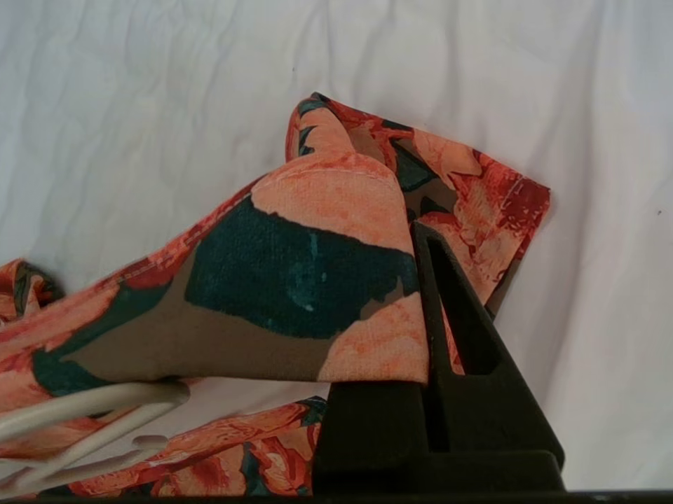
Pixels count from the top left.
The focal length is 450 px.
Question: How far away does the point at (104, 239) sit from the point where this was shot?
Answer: 43.3 cm.

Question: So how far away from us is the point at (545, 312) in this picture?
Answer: 22.6 cm.

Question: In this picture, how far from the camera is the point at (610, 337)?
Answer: 20.8 cm.

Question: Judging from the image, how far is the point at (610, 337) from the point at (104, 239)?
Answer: 41.7 cm.

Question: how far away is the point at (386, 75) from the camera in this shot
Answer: 29.3 cm.

